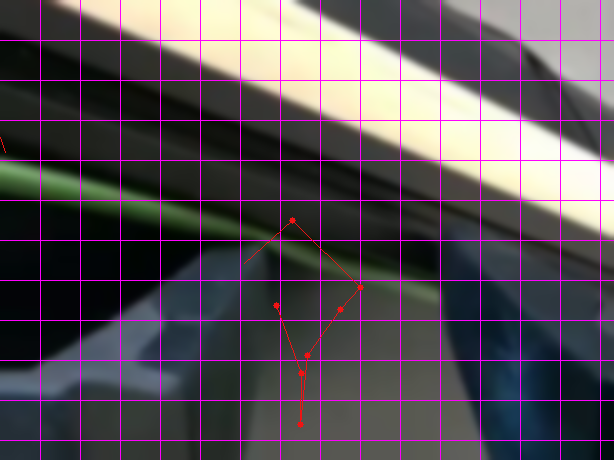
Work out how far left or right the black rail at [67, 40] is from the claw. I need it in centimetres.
4.4cm left.

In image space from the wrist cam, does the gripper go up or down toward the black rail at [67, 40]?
The answer is up.

